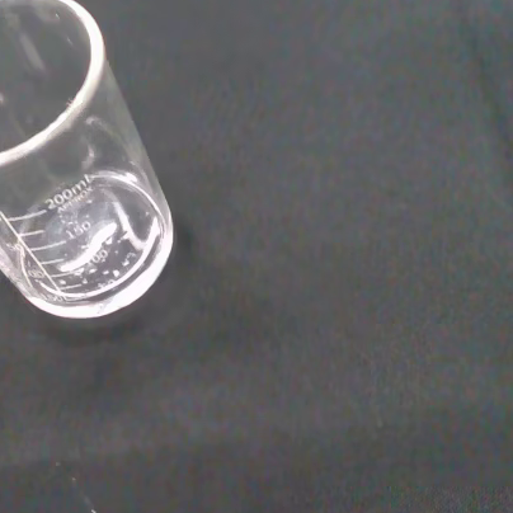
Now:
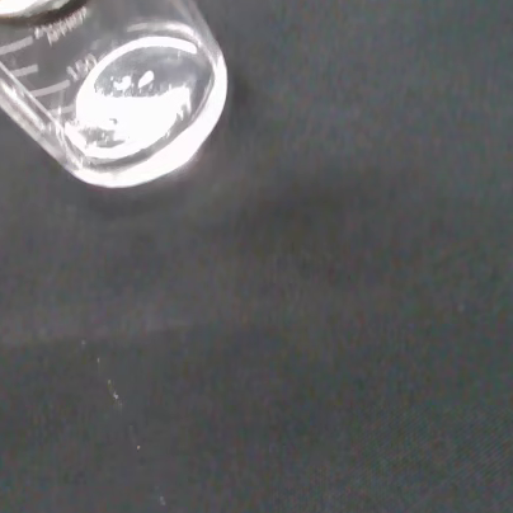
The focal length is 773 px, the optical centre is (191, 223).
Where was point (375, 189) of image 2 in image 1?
[303, 326]
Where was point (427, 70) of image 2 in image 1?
[336, 227]
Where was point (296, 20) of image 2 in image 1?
[225, 176]
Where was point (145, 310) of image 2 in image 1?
[113, 432]
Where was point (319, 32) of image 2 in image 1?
[245, 188]
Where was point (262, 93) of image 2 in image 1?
[201, 238]
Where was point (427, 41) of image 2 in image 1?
[334, 203]
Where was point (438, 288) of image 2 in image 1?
[360, 411]
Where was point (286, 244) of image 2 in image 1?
[234, 372]
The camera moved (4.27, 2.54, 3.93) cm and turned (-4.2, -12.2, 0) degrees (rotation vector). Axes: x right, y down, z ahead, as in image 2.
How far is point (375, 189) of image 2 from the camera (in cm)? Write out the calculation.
Same point in image 1: (303, 326)
Lens distortion: small
Without the rotation = (303, 326) rotated by (4.2, 12.2, 0) degrees = (478, 273)
Disparity in x = 478 - 375 = 103 px
Pixels from centre = 478 - 191 = 287 px
Depth = (focal length * move right - pixels from centre * move ahead) / disparity = (773 * 4.27 - 287 * 3.93) / 103 = (3300.71 - 1127.91) / 103 = 2172.8 / 103 = 21.1 cm
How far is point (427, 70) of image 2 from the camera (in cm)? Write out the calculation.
Same point in image 1: (336, 227)
Lens distortion: small
Without the rotation = (336, 227) rotated by (4.2, 12.2, 0) degrees = (517, 168)
Disparity in y = 168 - 70 = 98 px
Pixels from centre = 168 - 223 = -55 px
Depth = (focal length * move down - pixels from centre * move ahead) / disparity = (773 * 2.54 - (-55) * 3.93) / 98 = (1963.42 - (-216.15)) / 98 = 2179.57 / 98 = 22.2 cm
